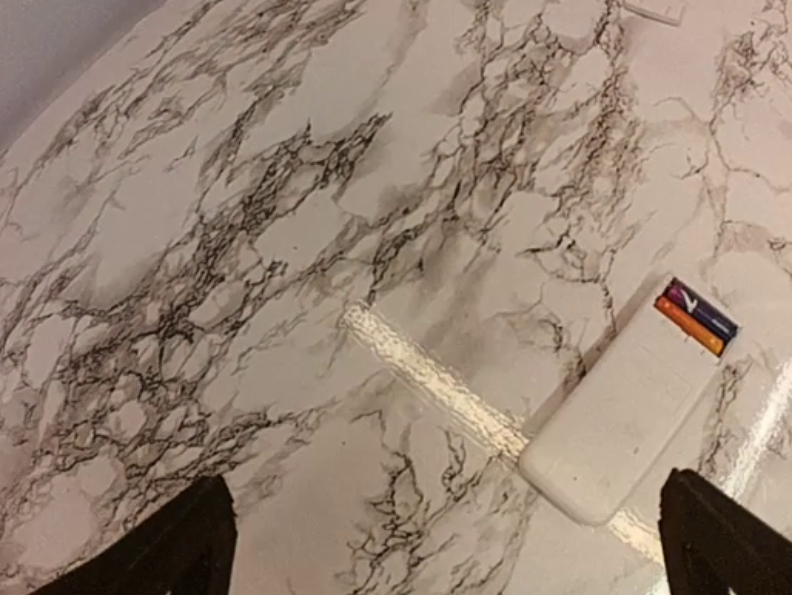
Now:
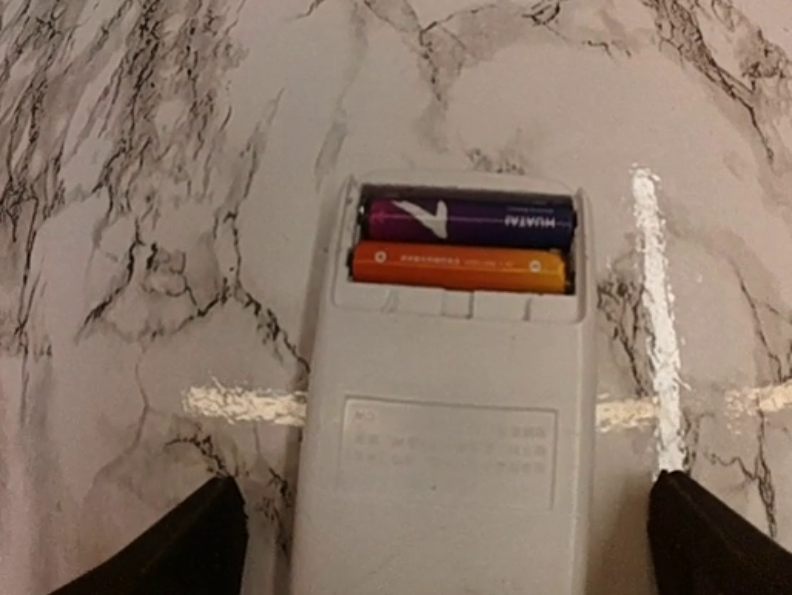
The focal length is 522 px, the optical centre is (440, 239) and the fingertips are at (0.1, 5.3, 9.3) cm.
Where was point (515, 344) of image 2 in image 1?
[693, 359]
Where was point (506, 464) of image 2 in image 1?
[668, 392]
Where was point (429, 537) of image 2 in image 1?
[632, 398]
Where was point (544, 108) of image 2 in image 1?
[750, 287]
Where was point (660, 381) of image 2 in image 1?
[726, 412]
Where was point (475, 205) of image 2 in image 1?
[706, 308]
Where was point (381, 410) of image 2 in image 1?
[643, 352]
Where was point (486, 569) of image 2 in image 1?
[642, 419]
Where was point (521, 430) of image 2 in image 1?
[679, 385]
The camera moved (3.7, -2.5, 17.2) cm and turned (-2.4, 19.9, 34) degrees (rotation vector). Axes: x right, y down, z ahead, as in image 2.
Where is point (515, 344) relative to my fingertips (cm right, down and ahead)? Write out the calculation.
In image 1: (693, 359)
Lens distortion: too large to triangulate
Depth by eye ≈ 9.4 cm
Right of the camera = (x − centre x) × depth / focal length = (515 − 440) × 9.4 / 522 = 1.4 cm
Down from the camera = (y − centre y) × depth / focal length = (344 − 239) × 9.4 / 522 = 1.9 cm
Offset = (right, down, depth) − fingertips = (1.4, 1.9, 9.4) − (0.1, 5.3, 9.3) = (1.3, -3.4, 0.1) cm
If I closed now, would that point be between the fingertips? no
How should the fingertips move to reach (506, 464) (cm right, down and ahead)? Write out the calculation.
In image 1: (668, 392)
Lens distortion: too large to triangulate
Depth by eye ≈ 8.5 cm
Right of the camera ≈ 1.1 cm
Down from the camera ≈ 3.9 cm
Offset = (right, down, depth) − fingertips = (1.1, 3.9, 8.5) − (0.1, 5.3, 9.3) = (1.0, -1.4, -0.8) cm
If I closed now, would that point be between the fingertips? maybe
